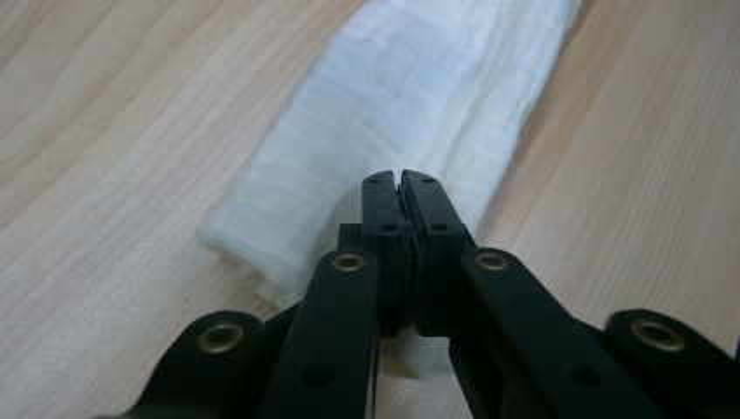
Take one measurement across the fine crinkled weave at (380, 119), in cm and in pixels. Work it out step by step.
Actual span ≈ 7.7 cm
Edge pixels: (311, 71), (492, 197)
Span in pixels = √((492 − 311)² + (197 − 71)²) = 221 px
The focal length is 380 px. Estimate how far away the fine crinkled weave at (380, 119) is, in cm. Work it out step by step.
Distance = focal length × actual span / span in pixels = 380 × 7.7 / 221 = 13.2 cm
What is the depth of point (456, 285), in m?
0.077
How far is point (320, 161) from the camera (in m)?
0.110
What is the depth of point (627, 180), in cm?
14.4
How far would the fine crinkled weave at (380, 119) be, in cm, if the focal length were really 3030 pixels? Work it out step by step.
Distance = focal length × actual span / span in pixels = 3030 × 7.7 / 221 = 105.6 cm
